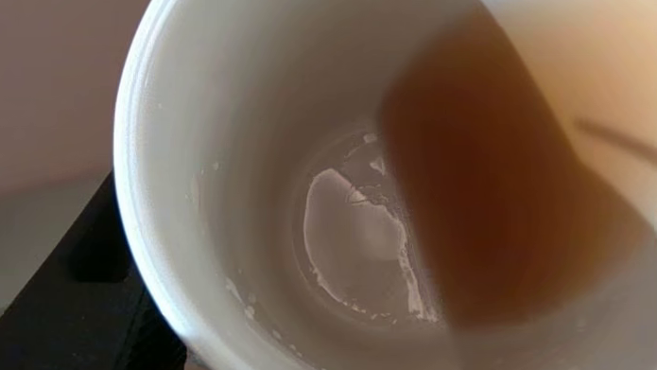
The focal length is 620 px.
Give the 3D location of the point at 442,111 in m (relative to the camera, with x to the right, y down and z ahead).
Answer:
(0.025, -0.016, 0.132)

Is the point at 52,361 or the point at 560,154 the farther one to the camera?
the point at 560,154

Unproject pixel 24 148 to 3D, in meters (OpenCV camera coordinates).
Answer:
(-0.212, -0.026, 0.436)

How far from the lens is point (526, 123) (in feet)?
0.403

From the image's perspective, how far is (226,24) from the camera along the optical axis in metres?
0.092

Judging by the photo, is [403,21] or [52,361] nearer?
[52,361]

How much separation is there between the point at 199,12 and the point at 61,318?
0.044 meters

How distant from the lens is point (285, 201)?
0.443 ft

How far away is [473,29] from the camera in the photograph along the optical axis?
0.381 feet

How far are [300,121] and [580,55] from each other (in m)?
0.057

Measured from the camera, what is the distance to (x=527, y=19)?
0.108 m

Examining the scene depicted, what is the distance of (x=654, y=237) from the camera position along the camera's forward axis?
0.092m

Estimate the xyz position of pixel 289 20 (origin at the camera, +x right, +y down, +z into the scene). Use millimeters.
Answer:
(-7, -28, 104)

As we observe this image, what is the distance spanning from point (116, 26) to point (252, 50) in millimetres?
331

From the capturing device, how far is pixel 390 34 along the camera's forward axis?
11.9cm

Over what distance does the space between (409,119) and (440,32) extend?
0.078 ft

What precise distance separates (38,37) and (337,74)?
12.76 inches

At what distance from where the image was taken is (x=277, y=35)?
0.105 meters

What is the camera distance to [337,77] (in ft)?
0.414

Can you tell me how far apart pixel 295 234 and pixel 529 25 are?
6.5cm

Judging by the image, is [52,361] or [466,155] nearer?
[52,361]
